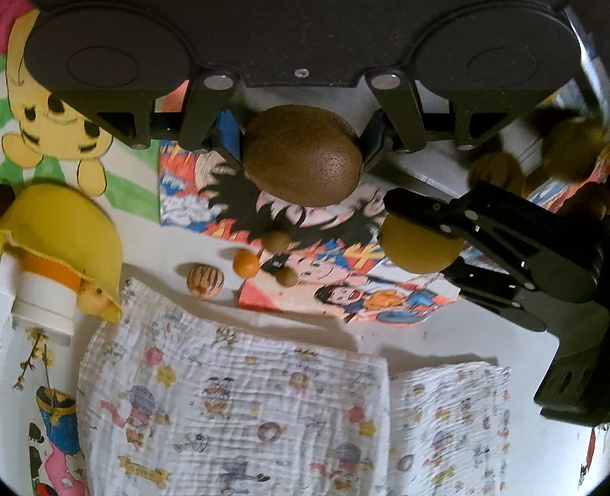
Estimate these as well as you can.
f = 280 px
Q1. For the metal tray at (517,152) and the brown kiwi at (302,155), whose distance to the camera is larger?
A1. the metal tray

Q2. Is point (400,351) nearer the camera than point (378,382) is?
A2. no

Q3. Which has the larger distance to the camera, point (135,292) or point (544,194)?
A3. point (135,292)

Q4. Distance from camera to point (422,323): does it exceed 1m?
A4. no

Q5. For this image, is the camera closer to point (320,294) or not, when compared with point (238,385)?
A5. no

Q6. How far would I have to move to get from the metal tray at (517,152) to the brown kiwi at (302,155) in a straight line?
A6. 0.210m

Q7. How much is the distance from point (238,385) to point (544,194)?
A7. 0.461m

